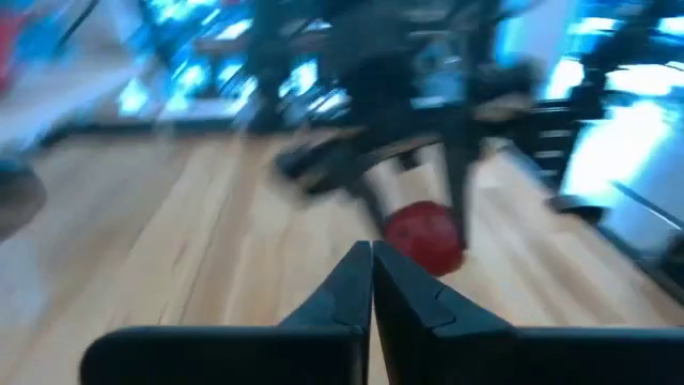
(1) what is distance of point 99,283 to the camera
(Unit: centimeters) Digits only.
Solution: 29.6
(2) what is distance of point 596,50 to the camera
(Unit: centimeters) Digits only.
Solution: 60.8
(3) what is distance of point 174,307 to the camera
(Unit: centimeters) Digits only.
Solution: 27.5
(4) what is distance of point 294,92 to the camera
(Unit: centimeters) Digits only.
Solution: 58.9
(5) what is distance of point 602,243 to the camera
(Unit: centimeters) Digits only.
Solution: 34.2
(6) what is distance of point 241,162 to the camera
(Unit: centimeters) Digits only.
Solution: 50.8
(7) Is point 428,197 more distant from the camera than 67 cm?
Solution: No.
